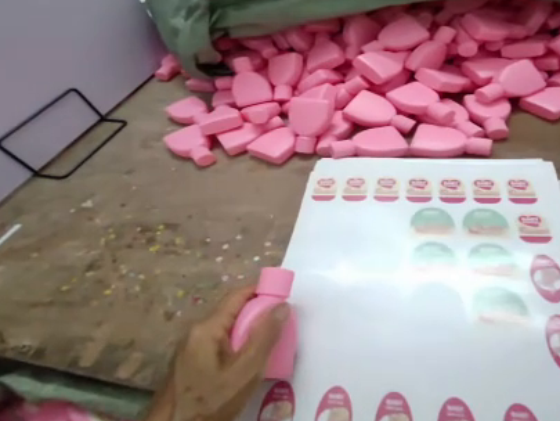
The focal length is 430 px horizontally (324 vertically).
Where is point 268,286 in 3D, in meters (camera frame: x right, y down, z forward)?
(-0.006, 0.071, 0.352)

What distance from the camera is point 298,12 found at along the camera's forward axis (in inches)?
19.78

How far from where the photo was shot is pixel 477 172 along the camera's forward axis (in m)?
0.430

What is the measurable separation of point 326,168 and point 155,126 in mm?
314

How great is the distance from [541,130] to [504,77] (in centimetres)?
9.8

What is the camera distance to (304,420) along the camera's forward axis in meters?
0.342

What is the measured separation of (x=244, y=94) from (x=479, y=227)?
0.391 meters

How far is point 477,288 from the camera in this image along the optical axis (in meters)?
0.357

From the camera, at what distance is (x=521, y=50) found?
1.600ft

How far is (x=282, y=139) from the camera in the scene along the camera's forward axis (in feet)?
1.751

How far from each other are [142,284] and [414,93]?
1.348ft

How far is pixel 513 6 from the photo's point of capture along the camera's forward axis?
515 mm

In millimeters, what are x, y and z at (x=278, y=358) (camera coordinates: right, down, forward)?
(2, 136, 354)

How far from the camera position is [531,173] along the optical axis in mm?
416

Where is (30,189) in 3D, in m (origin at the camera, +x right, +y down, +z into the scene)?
(-0.322, -0.043, 0.621)

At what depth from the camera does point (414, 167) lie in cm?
45.4
